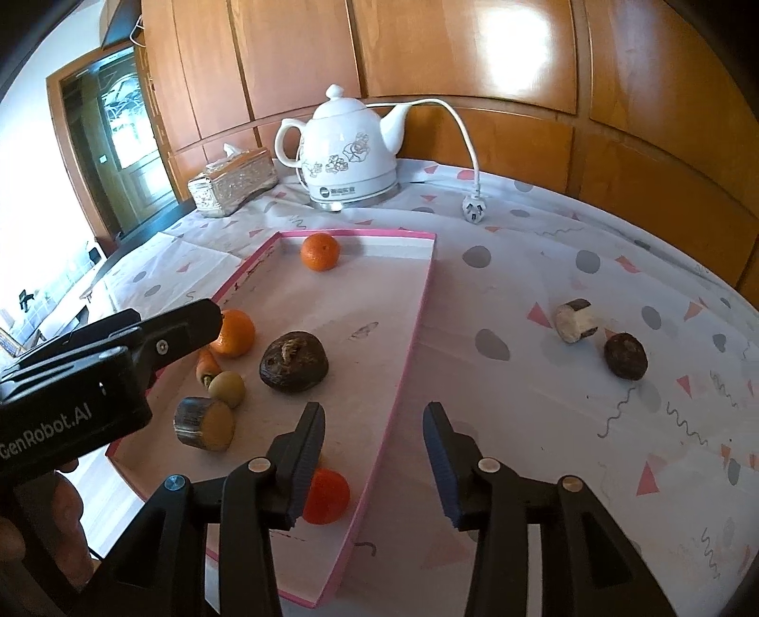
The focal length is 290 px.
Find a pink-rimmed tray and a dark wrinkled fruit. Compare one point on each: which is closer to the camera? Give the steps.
Pink-rimmed tray: at (362, 307), depth ≈ 24.6 cm
Dark wrinkled fruit: at (293, 363), depth ≈ 18.2 cm
Depths: 18.2 < 24.6
Answer: dark wrinkled fruit
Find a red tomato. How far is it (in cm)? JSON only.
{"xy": [328, 500], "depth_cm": 12.2}
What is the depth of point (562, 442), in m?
0.148
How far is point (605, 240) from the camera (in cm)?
29.0
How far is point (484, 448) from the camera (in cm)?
15.4
